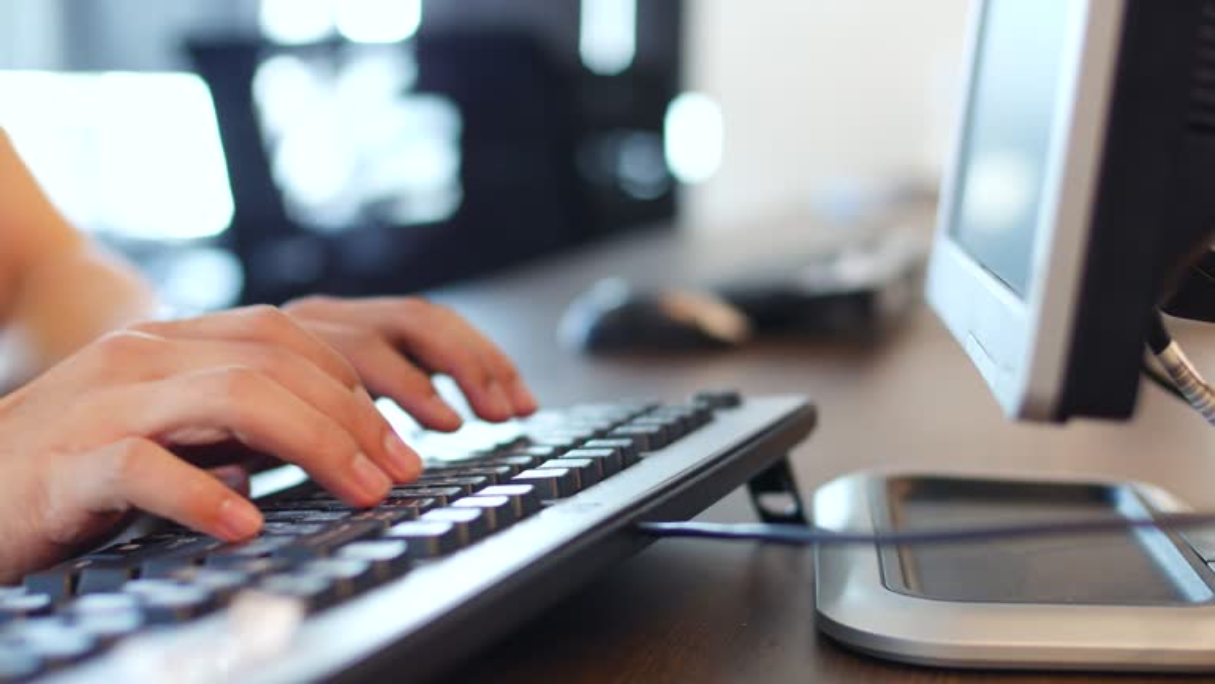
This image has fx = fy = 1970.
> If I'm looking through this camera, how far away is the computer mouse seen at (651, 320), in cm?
About 110.8 centimeters
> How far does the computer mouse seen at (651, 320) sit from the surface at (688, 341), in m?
About 0.024 meters
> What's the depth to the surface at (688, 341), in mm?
About 1105 millimeters
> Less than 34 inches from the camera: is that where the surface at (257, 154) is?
No
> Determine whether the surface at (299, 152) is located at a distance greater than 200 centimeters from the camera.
No
